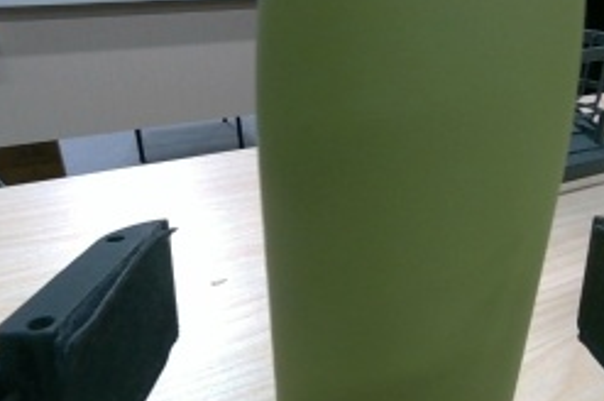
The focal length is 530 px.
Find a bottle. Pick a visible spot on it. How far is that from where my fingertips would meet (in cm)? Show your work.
Where the fingertips would meet: at (382, 243), depth ≈ 11.4 cm
Bottle: at (419, 209), depth ≈ 9.9 cm
Ahead = object depth - fingertip depth = 9.9 - 11.4 = -1.5 cm
Right of the fingertips ≈ 0.6 cm
Down from the fingertips ≈ -0.7 cm
Straight-line distance = √(ahead² + right² + down²) = √((-1.5)² + 0.6² + (-0.7)²) = 1.8 cm
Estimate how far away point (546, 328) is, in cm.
26.4
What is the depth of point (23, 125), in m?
1.431
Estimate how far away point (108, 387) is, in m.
0.075
